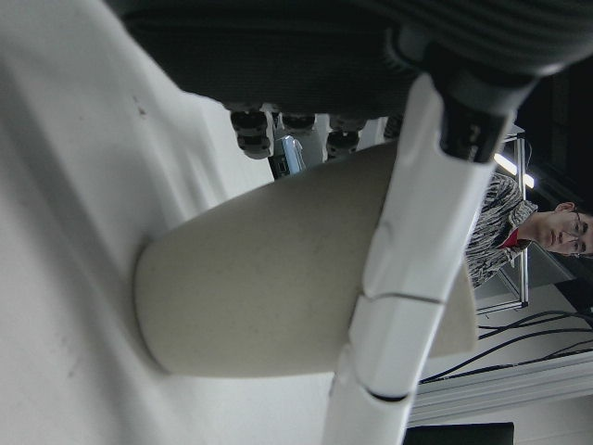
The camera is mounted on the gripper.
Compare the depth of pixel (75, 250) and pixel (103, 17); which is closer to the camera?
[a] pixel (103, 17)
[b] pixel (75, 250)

[b] pixel (75, 250)

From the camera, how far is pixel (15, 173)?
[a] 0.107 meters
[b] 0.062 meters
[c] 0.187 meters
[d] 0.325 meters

[a] 0.107 meters

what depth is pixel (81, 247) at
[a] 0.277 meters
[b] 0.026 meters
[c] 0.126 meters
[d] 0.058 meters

[c] 0.126 meters

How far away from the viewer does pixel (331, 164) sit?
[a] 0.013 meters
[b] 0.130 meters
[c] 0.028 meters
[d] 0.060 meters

[b] 0.130 meters

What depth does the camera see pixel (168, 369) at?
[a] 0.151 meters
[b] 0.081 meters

[a] 0.151 meters

